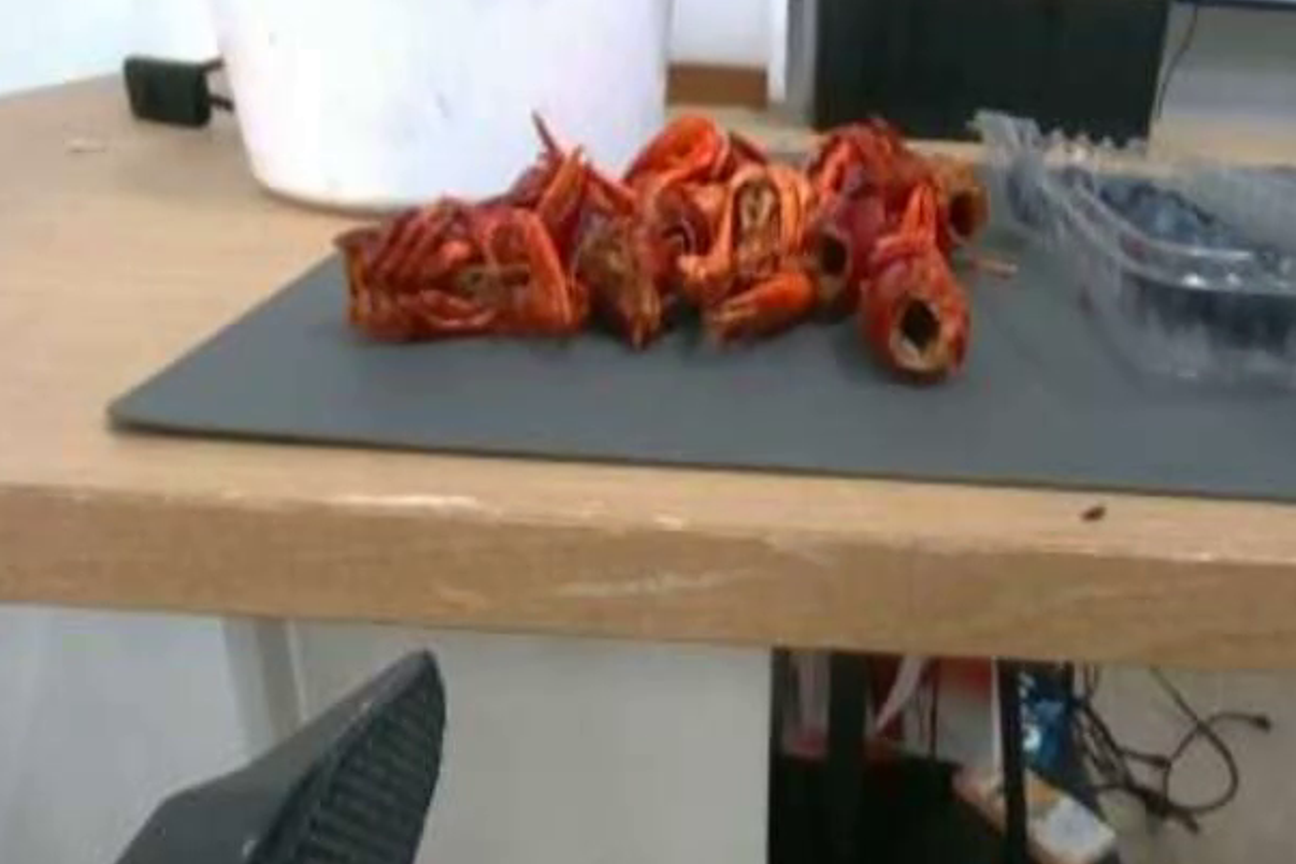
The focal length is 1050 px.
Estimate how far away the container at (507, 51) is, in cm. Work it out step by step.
Physical size ≈ 18.7 cm
Edge pixels: (220, 51), (667, 51)
Size in pixels = 667 - 220 = 447 px
Depth = focal length * physical size / size in pixels = 1050 * 18.7 / 447 = 43.9 cm
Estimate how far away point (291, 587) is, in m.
0.229
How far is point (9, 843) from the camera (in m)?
1.141
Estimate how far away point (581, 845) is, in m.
1.113
